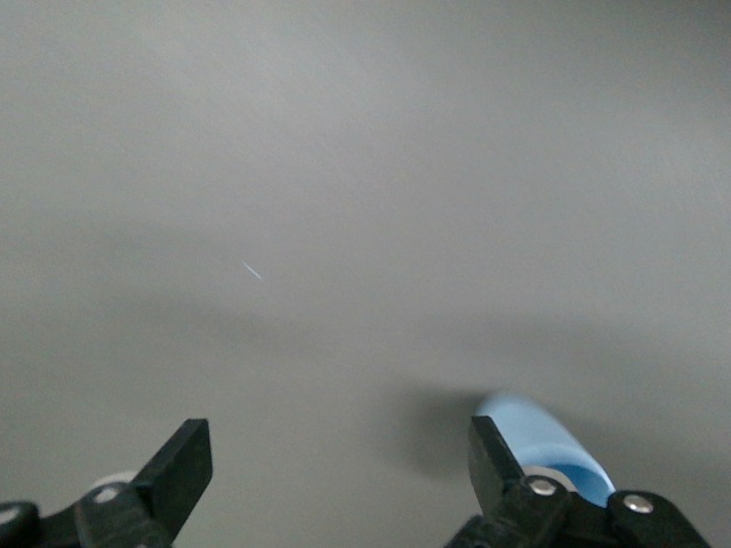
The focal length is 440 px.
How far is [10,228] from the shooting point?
1.343ft

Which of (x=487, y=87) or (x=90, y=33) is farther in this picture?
(x=90, y=33)

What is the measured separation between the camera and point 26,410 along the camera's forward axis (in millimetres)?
449

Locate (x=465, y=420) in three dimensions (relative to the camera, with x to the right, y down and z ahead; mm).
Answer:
(84, 123, 384)

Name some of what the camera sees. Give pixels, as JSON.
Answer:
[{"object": "cup", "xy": [533, 432]}]

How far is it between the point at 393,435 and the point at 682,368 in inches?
9.55

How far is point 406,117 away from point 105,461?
0.444 metres

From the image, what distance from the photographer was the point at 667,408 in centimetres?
35.7

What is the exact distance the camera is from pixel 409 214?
355 mm

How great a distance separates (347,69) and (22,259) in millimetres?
351

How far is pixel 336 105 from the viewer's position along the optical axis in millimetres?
346

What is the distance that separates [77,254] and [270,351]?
0.659 ft

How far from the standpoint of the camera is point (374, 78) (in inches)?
13.31

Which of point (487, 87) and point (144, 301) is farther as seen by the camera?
point (144, 301)

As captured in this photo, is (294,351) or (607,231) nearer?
(607,231)

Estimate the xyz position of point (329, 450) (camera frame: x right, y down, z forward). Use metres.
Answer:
(-0.037, 0.159, 0.408)

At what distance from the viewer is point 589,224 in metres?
0.337

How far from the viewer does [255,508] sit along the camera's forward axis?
0.433 m
